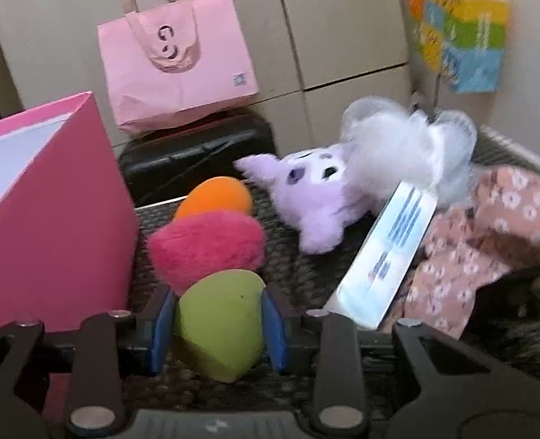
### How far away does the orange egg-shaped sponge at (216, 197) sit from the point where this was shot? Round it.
26 cm

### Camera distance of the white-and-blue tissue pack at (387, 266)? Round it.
18 cm

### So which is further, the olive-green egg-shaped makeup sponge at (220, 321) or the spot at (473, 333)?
the spot at (473, 333)

